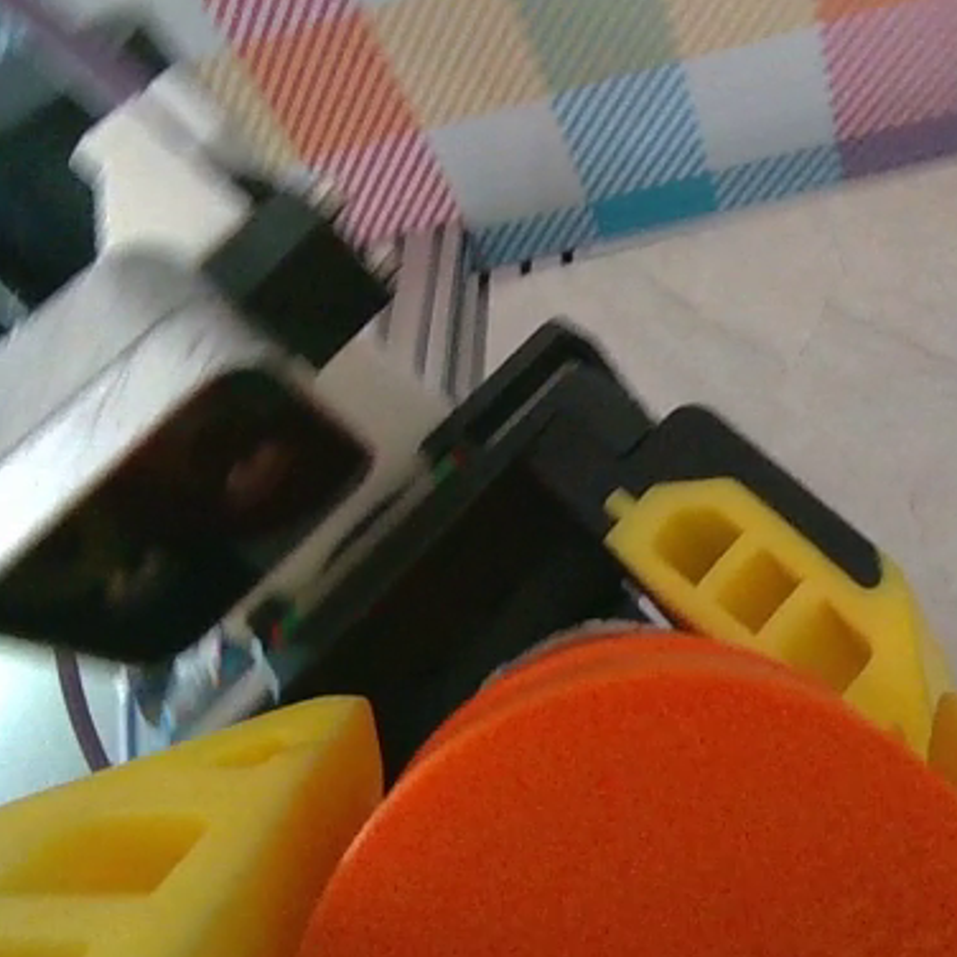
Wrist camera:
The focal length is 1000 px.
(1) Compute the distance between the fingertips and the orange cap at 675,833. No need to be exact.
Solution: 3 centimeters
